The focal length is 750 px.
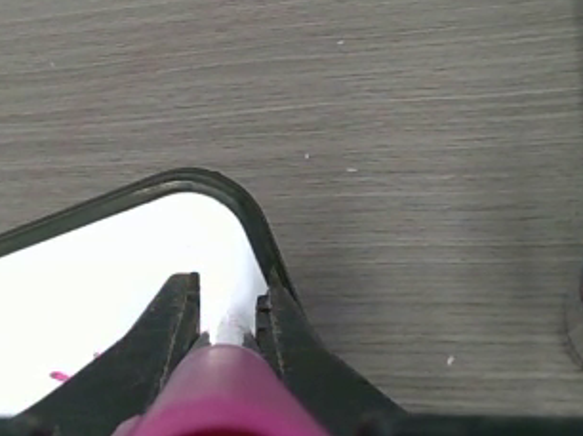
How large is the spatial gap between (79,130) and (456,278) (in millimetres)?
198

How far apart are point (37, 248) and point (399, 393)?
0.162m

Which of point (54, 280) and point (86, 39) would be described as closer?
point (54, 280)

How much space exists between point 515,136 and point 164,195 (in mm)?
181

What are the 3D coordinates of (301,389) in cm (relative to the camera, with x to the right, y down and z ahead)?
(0.1, 2.1, 9.1)

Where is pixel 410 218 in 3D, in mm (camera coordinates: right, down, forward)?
(49, 0, 317)

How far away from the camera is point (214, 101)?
0.357 metres

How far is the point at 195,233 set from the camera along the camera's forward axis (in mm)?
186

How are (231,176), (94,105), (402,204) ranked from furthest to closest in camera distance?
(94,105), (231,176), (402,204)

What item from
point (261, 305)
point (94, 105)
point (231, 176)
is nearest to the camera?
point (261, 305)

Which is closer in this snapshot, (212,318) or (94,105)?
(212,318)

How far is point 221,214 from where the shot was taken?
0.608ft

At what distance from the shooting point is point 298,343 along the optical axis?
0.108 m

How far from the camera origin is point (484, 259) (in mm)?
305

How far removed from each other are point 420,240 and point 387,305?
3.0 cm

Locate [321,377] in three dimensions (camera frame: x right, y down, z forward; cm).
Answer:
(0.4, 2.0, 9.6)

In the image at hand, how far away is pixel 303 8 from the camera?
1.182ft

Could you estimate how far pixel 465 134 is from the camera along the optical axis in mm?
323

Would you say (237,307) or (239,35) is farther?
(239,35)

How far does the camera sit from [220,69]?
0.362 meters

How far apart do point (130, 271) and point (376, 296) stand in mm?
144

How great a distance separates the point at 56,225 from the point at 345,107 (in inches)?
6.96

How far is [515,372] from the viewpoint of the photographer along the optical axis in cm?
29.0
